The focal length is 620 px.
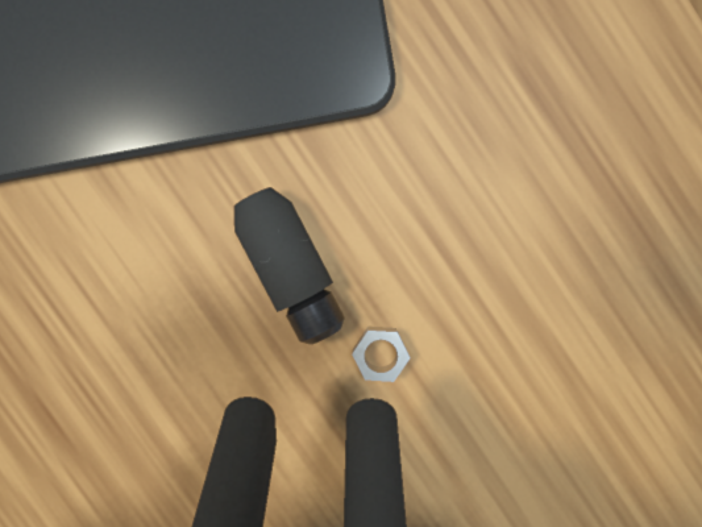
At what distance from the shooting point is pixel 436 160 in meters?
0.20

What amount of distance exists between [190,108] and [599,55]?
13.1 cm

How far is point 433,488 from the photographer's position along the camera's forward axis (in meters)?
0.21

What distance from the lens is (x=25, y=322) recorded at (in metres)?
0.21

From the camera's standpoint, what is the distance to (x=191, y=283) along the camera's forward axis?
0.21m

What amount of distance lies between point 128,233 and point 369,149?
84 millimetres

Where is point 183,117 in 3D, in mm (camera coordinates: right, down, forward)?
(-52, -45, 195)

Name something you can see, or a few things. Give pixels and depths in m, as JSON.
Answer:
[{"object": "phone", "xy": [141, 54], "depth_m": 0.194}, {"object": "plug", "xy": [287, 264], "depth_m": 0.185}, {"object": "nut", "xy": [389, 369], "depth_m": 0.200}]

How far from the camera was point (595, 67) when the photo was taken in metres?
0.20

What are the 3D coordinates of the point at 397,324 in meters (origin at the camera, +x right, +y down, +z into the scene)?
(0.015, 0.020, 0.206)

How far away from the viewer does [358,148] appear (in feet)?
0.66

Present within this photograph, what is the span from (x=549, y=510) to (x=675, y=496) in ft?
0.14

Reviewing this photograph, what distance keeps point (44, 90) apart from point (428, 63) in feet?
0.40

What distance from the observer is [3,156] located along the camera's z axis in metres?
0.20

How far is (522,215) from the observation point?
203 millimetres
